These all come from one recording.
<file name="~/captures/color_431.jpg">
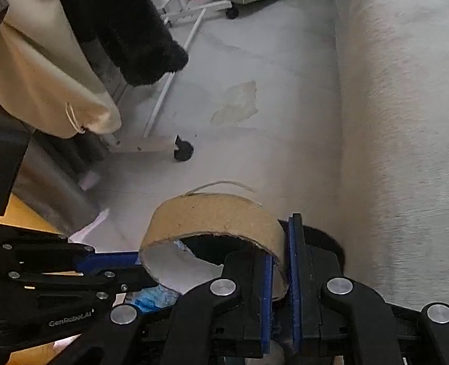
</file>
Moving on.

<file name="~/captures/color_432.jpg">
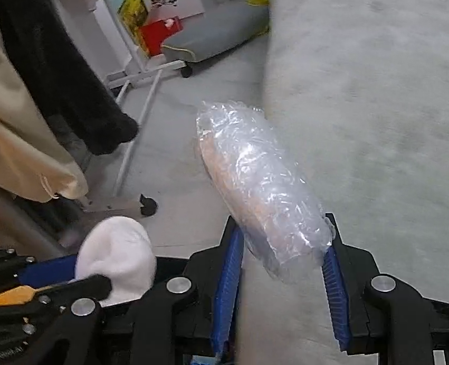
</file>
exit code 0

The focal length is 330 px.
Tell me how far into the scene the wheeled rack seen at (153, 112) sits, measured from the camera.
1176 mm
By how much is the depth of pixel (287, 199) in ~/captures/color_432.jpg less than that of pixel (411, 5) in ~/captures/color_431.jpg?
115 mm
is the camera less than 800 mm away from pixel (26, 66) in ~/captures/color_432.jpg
Yes
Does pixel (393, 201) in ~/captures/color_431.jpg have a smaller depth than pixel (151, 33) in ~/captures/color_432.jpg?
Yes
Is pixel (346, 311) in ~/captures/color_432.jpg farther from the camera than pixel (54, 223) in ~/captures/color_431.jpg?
No
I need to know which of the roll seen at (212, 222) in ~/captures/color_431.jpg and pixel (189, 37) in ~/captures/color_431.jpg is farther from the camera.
Pixel (189, 37) in ~/captures/color_431.jpg
